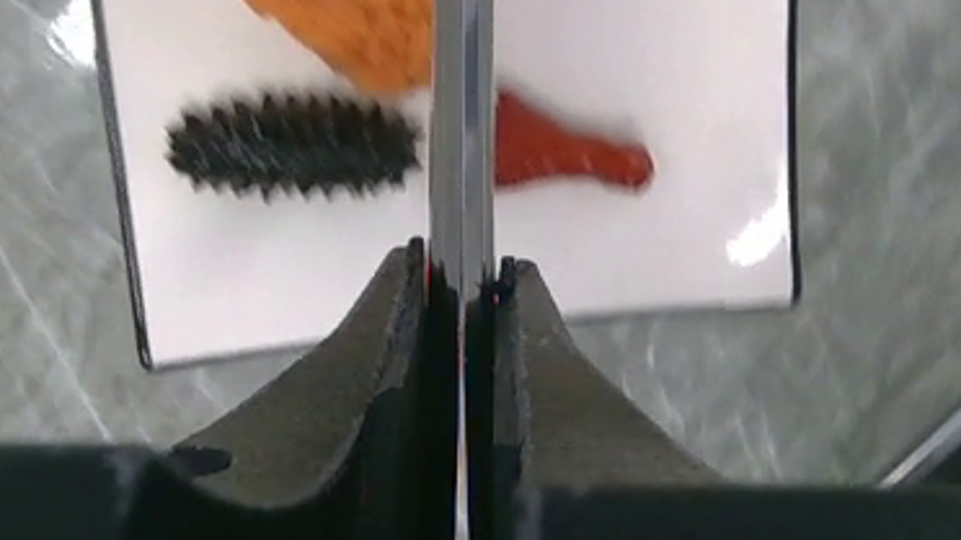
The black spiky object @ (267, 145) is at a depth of 0.297 m.
